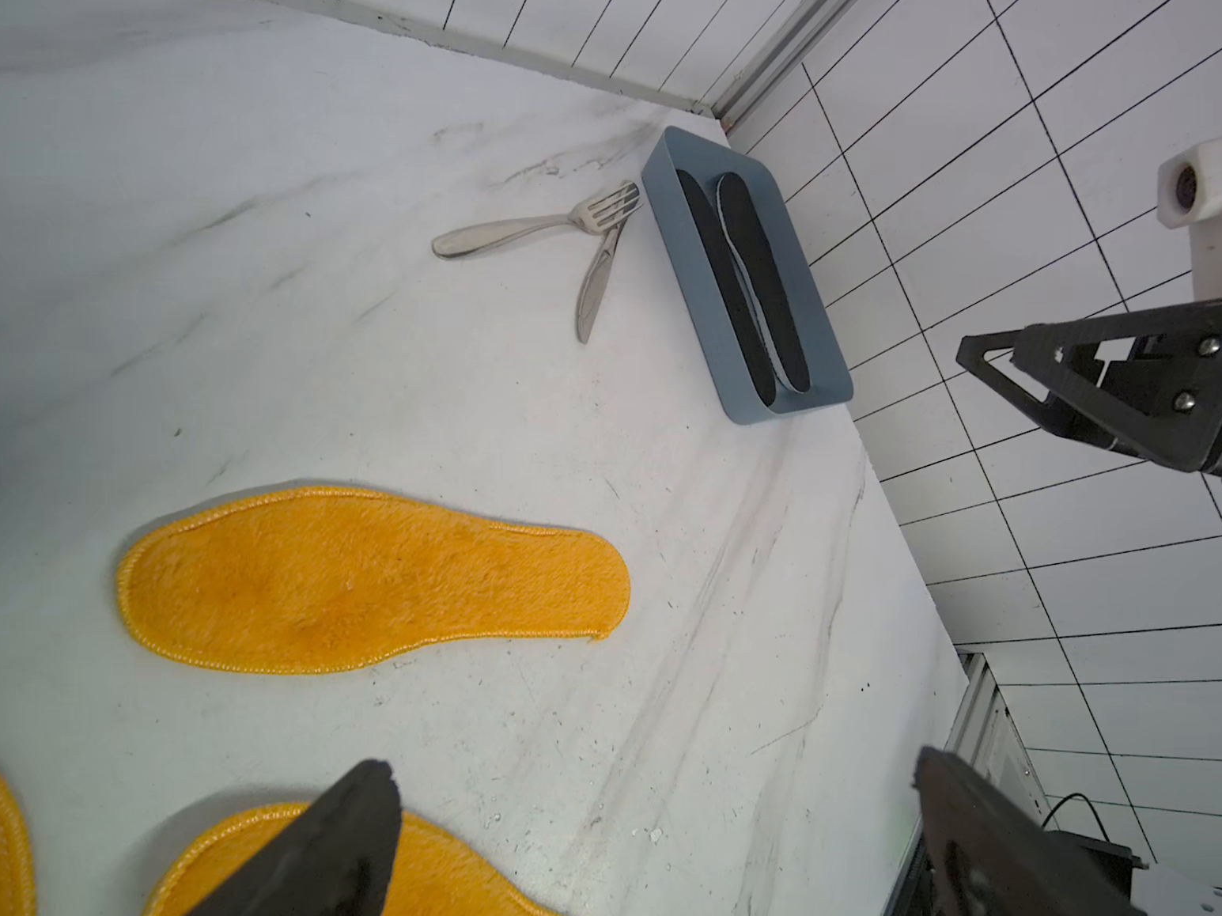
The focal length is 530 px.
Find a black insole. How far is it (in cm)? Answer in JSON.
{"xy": [735, 204], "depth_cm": 55.5}
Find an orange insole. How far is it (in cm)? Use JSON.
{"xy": [313, 580], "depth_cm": 24.0}
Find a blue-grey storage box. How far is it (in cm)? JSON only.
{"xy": [825, 359], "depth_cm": 57.2}
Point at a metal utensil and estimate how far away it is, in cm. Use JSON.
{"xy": [603, 210], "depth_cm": 44.6}
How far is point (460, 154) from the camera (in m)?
0.367
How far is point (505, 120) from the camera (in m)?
0.403
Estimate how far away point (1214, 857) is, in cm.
56.0
